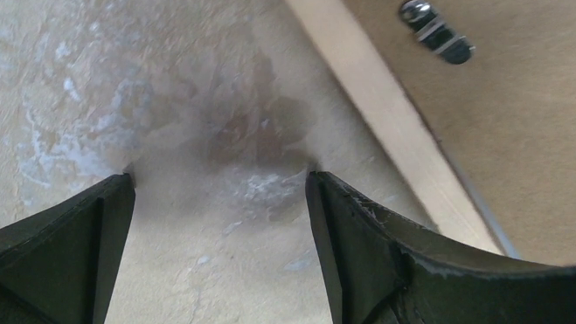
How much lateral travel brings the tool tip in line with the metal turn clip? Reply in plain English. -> 2.9 inches right.
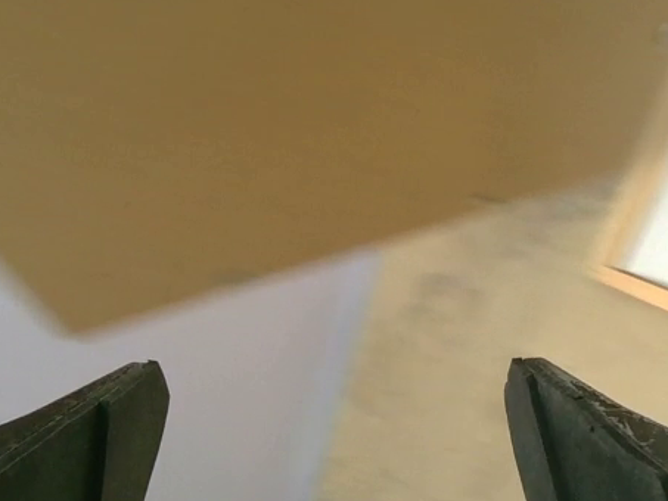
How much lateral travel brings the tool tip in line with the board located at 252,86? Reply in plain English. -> 1.8 inches left.
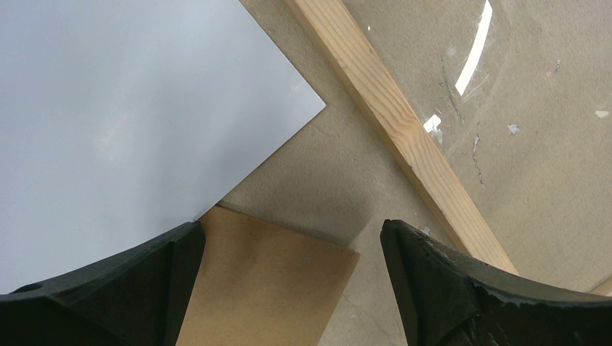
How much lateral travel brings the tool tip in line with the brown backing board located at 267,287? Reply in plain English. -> 0.6 inches left.
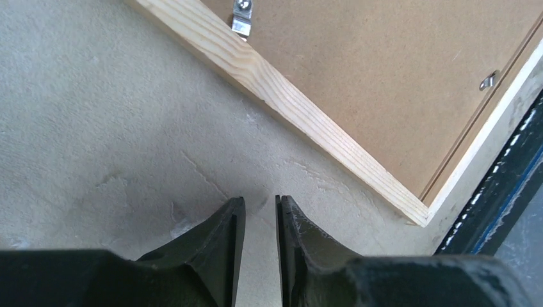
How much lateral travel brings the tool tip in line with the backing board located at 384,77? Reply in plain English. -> 2.8 inches right.
